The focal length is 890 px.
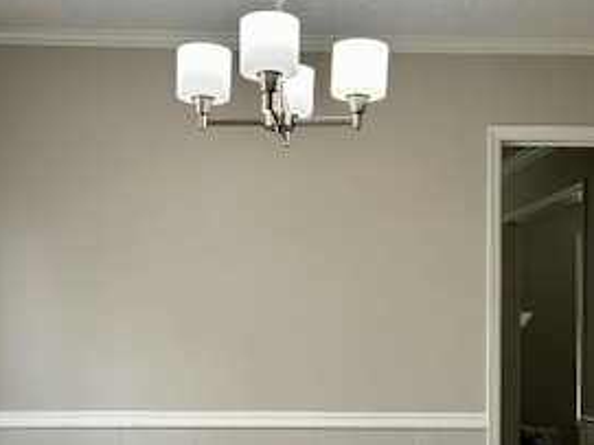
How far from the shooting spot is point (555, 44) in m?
3.92

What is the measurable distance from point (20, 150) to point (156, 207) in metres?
0.61

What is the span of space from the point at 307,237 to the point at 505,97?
1.03 m

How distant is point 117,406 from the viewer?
3.65 metres

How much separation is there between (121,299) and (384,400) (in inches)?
46.6

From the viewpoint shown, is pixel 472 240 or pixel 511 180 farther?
pixel 511 180

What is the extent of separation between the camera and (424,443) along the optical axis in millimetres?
3711

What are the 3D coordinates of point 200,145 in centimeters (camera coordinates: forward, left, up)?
(381, 41, 31)

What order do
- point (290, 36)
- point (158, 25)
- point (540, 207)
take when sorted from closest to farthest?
point (290, 36)
point (158, 25)
point (540, 207)

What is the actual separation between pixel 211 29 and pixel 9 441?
1878mm

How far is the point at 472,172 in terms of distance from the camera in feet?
12.7

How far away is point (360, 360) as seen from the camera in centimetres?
374

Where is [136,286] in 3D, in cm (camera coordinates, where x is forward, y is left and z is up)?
(372, 67, -27)

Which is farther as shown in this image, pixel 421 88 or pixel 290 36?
pixel 421 88

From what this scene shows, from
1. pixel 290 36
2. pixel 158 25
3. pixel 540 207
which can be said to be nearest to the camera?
pixel 290 36

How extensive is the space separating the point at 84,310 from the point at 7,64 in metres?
1.07

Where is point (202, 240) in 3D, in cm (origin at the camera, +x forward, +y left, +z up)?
(376, 40, -8)

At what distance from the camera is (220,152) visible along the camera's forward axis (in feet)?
12.5

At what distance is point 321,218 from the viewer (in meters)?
3.81

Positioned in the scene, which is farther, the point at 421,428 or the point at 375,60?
the point at 421,428

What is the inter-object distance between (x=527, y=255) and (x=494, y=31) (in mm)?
4016

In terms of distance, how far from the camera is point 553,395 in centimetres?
724

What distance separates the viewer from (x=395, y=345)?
3.76 meters
